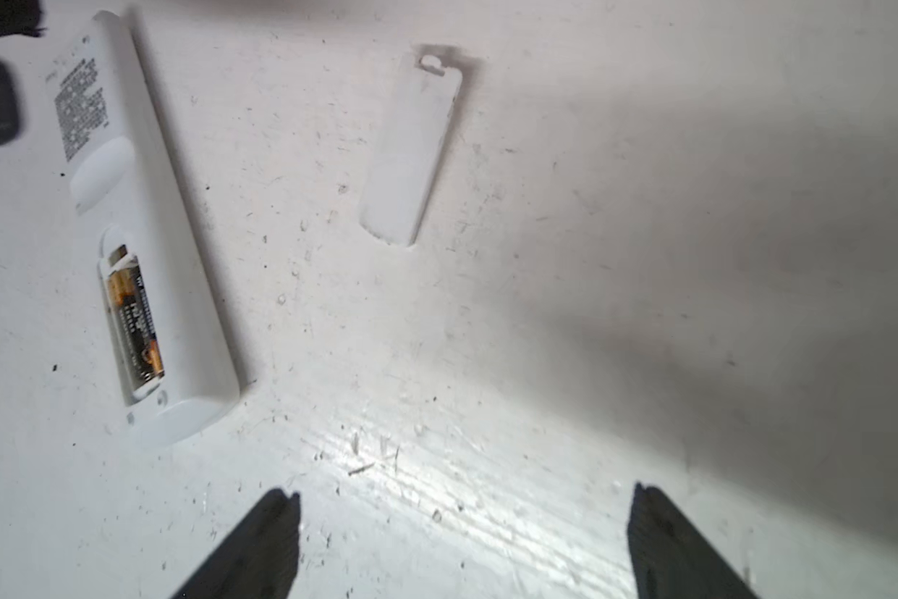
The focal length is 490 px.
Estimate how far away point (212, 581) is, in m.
0.069
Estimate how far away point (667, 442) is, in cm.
13.8
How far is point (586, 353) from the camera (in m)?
0.147
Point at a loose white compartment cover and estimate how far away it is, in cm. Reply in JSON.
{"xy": [412, 144], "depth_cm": 17.3}
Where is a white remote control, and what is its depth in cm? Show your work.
Pixel: (140, 213)
Edge pixels: (71, 39), (191, 435)
Apparent size = sqrt((191 - 71)^2 + (435 - 39)^2) = 414 px
True size: about 18.0 cm
Depth = focal length * true size / apparent size = 490 * 18.0 / 414 = 21.3 cm
